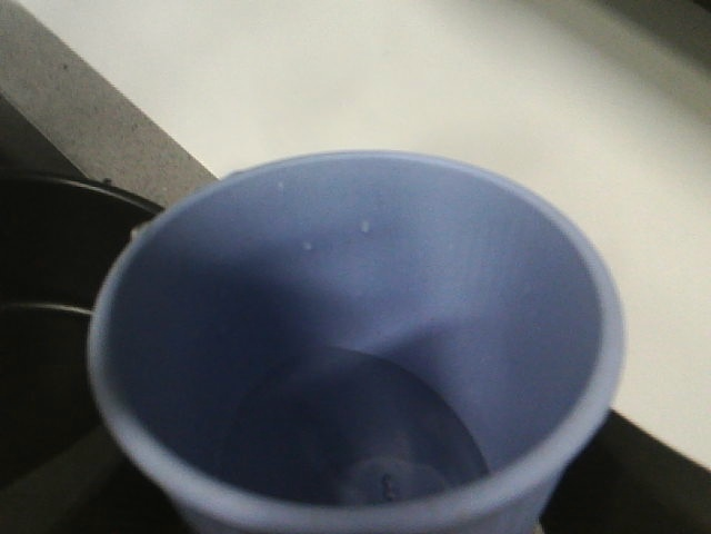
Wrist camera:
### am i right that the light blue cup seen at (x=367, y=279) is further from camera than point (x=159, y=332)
Yes

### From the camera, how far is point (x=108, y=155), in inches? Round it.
19in

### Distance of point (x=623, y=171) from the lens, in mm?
318mm

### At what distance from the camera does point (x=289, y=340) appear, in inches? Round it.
5in

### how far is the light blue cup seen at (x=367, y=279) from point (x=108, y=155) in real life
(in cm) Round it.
41cm

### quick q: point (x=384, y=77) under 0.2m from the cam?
No

